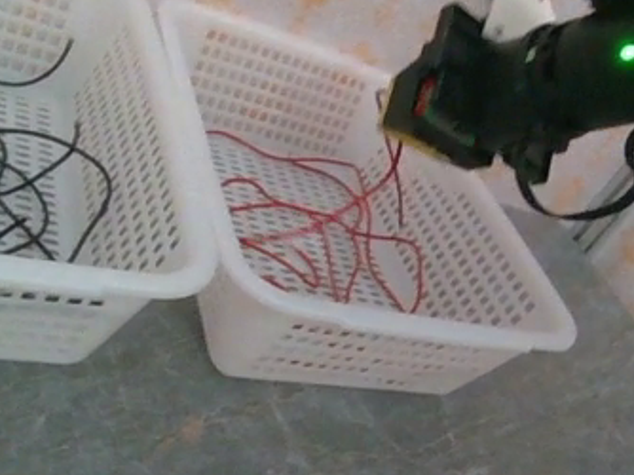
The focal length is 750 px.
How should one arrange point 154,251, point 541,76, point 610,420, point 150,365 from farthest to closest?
point 610,420 → point 150,365 → point 154,251 → point 541,76

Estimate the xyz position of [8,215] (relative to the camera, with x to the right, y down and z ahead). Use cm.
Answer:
(-19.4, -1.4, 47.5)

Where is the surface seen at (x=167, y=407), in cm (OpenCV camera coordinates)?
(-8.5, 9.7, 43.1)

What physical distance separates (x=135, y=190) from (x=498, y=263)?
0.274m

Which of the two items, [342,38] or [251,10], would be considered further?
[342,38]

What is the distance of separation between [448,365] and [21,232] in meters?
0.286

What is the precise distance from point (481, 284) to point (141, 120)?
27.7cm

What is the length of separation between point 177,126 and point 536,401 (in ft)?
1.200

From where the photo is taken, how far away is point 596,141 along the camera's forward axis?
0.871 meters

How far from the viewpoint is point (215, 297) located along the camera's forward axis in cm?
44.1

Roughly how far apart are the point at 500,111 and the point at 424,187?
0.267 meters

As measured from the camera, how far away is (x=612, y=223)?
93.1 cm

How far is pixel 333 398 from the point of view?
1.641 ft

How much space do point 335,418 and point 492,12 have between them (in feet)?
0.885

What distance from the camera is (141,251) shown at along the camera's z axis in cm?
42.4

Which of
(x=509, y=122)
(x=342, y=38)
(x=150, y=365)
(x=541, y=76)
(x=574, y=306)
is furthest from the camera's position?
(x=574, y=306)

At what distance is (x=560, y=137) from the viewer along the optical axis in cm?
37.3

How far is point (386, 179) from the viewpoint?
68.1cm

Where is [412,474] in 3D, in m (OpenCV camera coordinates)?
(0.062, 0.152, 0.482)

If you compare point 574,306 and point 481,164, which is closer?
point 481,164

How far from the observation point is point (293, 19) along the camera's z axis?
0.661 meters

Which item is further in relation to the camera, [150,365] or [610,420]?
[610,420]

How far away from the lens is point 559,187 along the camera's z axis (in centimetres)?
90.8
